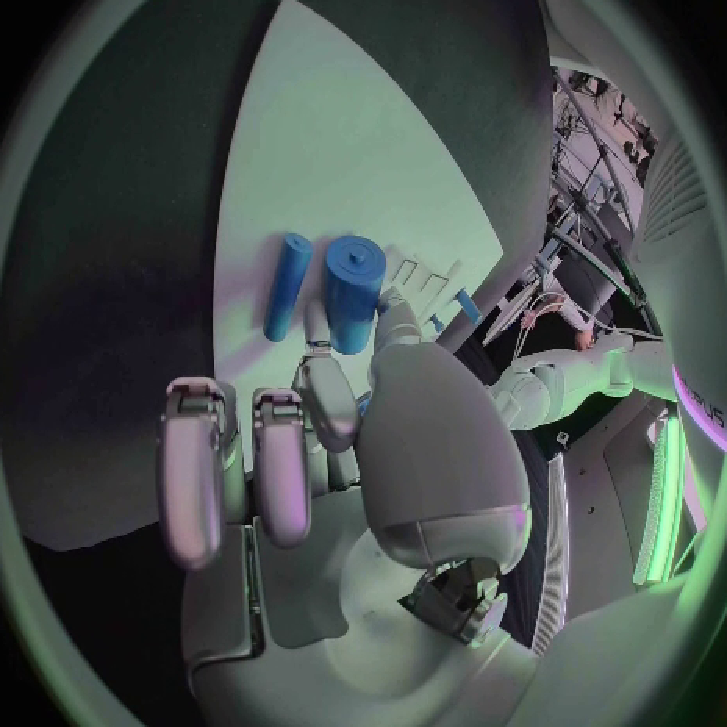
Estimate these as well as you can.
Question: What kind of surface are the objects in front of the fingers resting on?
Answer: A plain white tabletop

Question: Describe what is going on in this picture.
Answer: A robot hand with pale, jointed fingers is reaching toward a thick blue cylinder on a white surface, with a slimmer blue cylinder standing or lying beside it. Some smaller blue pieces and white parts are nearby. Other robot parts, a glowing green light strip and a cluttered background can be seen to the right.

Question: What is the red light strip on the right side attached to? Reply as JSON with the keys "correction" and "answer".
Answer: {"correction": "The light strip on the right is glowing green, not red.", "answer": "It appears to be on a pale panel or piece of equipment."}

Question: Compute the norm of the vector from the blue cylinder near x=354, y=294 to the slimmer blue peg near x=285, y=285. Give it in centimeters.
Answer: 3.4 cm

